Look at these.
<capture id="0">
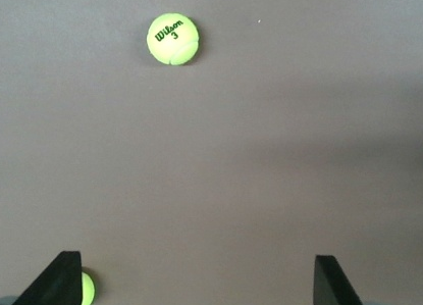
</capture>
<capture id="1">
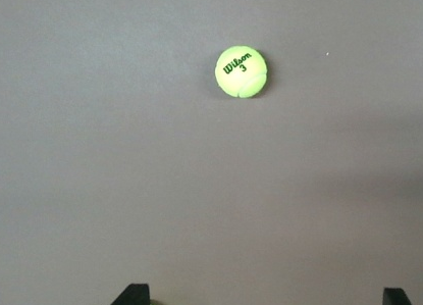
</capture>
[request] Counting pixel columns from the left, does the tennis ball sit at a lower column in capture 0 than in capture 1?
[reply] yes
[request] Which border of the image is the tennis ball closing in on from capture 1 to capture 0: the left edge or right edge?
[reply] left edge
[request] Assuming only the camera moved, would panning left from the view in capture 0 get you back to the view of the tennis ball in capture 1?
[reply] yes
